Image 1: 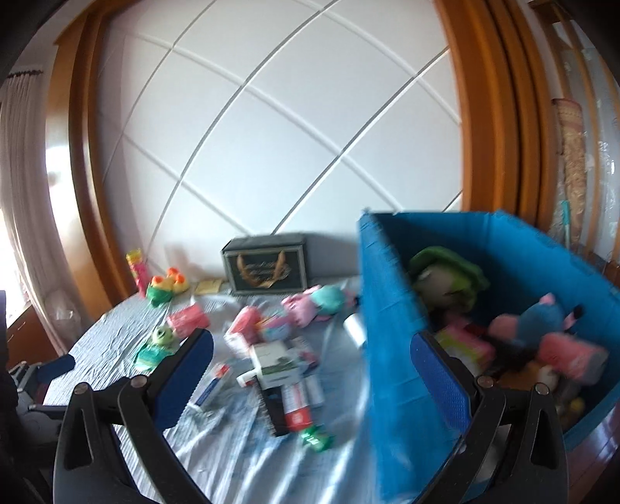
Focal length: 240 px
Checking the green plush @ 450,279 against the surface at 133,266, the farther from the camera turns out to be the surface at 133,266.
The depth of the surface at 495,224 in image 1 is 0.48 m.
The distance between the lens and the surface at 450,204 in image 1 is 0.75 m.
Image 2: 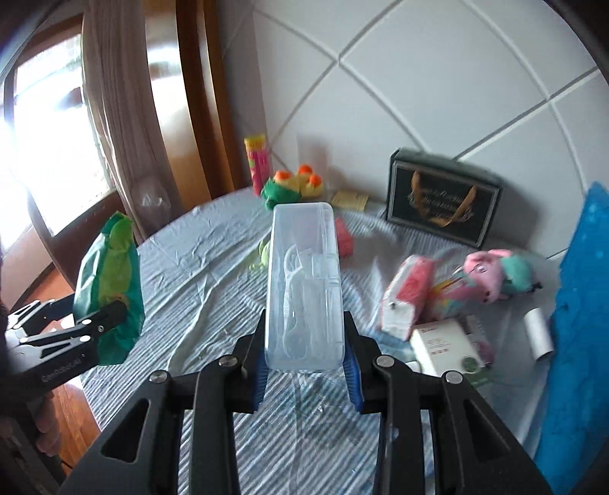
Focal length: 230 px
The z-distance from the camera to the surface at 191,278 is 0.48 m.
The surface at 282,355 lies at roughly 0.09 m from the camera.
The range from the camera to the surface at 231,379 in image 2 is 0.07 m.
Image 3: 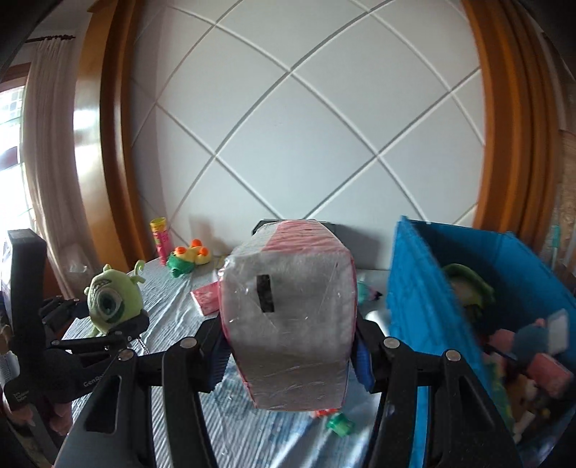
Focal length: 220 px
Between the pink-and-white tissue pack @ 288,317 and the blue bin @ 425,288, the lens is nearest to the pink-and-white tissue pack.
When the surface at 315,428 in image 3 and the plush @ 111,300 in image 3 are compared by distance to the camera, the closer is the plush @ 111,300 in image 3.
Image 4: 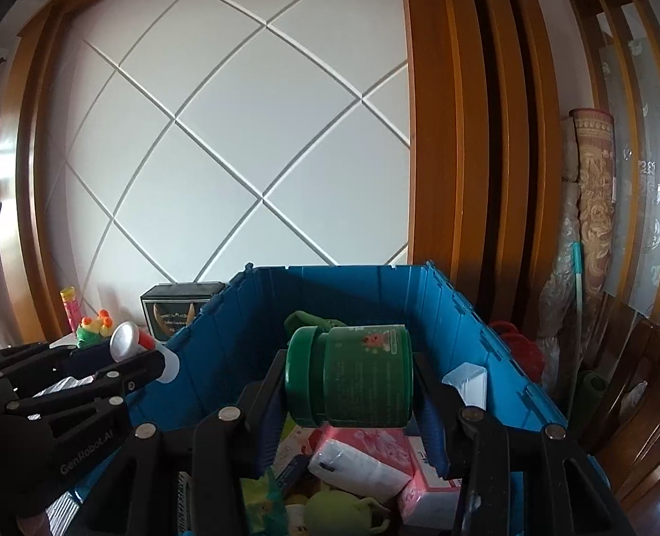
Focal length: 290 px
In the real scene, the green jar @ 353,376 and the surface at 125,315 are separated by 1.18 m, point to point.
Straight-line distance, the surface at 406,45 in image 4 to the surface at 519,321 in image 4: 0.93 m.
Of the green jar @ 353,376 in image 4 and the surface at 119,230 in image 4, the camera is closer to the green jar @ 353,376 in image 4.
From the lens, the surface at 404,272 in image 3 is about 0.40 m away.
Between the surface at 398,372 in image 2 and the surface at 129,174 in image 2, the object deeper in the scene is the surface at 129,174 in image 2.
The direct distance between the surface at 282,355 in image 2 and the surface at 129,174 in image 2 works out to 1.64 m.
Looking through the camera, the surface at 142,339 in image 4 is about 0.15 m away.
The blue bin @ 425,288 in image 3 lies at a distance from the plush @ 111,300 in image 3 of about 0.39 m.
